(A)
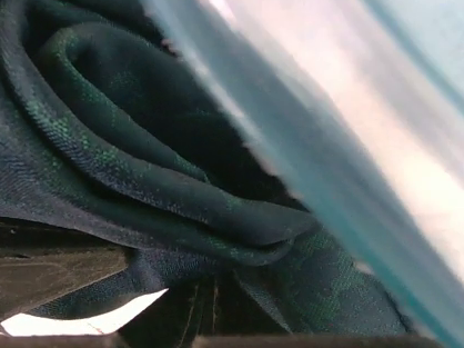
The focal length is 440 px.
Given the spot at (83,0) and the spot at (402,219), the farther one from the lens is the spot at (402,219).
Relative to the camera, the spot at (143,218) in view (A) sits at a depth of 7 cm.
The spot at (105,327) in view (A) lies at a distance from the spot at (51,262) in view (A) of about 14 cm.
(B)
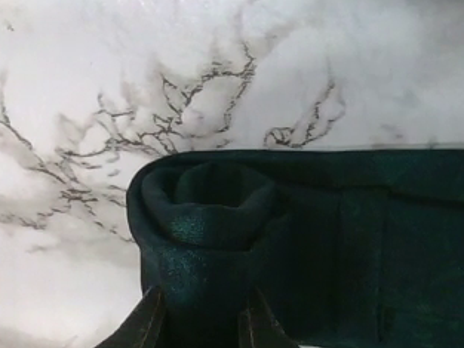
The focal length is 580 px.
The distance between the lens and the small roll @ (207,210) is 12 cm.
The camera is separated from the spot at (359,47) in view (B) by 16 cm.
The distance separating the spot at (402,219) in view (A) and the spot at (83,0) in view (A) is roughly 9 cm.
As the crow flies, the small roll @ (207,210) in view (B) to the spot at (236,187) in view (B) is 5 cm.
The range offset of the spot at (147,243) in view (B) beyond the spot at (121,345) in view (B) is 3 cm.
